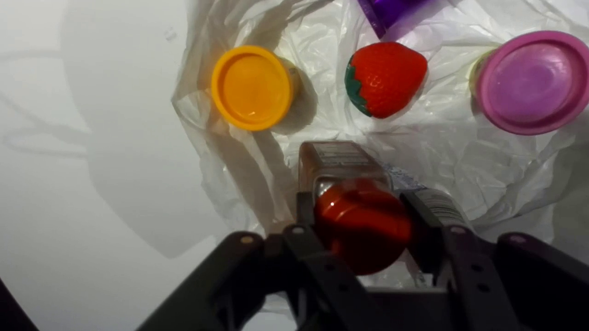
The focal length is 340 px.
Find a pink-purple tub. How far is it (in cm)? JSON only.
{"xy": [532, 83], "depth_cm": 17.2}
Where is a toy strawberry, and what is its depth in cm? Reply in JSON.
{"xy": [386, 79], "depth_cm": 19.8}
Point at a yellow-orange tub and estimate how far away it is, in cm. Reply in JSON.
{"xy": [251, 88], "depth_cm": 20.7}
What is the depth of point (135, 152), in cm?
31.0
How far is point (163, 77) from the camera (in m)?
0.278
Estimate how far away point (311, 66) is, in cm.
24.1
